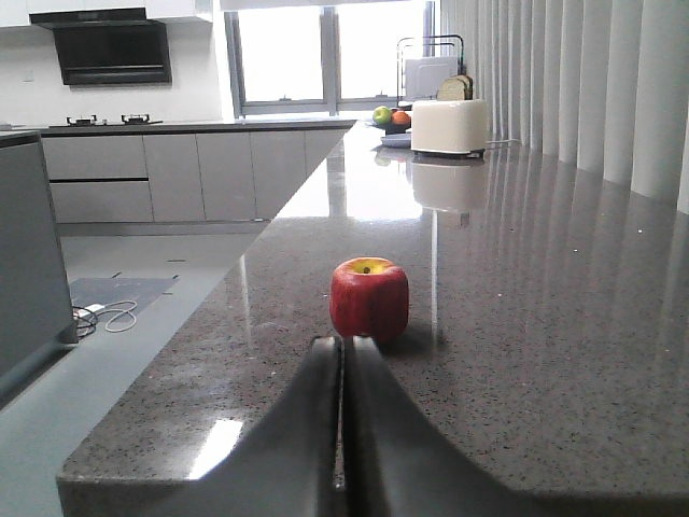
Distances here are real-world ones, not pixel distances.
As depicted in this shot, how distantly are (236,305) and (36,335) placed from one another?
202.6 centimetres

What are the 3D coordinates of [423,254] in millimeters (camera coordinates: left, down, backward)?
(-101, 20, -654)

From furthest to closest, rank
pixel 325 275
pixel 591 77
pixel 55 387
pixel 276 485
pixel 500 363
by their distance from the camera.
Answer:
pixel 55 387, pixel 591 77, pixel 325 275, pixel 500 363, pixel 276 485

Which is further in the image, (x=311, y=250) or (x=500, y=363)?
(x=311, y=250)

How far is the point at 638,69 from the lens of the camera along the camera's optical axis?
0.958m

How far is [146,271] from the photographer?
3.422m

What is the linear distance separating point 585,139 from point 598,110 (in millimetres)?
76

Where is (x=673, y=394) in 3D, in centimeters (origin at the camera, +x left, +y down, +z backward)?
(-21.8, 10.3, -35.1)

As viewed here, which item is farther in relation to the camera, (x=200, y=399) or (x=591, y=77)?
(x=591, y=77)

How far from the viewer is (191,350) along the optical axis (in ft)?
1.405

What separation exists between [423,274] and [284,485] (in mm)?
531

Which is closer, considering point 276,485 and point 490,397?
point 276,485

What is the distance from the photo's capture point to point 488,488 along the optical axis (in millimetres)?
74

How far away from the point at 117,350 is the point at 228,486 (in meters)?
2.518

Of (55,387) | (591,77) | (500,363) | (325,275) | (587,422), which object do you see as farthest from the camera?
(55,387)

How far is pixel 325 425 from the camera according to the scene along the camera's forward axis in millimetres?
85

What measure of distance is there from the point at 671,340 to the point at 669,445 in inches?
5.88

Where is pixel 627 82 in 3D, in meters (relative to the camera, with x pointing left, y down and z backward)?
(-0.559, -0.306, -1.050)

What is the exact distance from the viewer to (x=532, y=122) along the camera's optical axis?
1.701 metres

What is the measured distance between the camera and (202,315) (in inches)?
19.71

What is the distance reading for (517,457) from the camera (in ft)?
0.968

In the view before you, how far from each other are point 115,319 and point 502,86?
2118 mm

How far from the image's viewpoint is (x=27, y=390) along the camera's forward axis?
80.55 inches
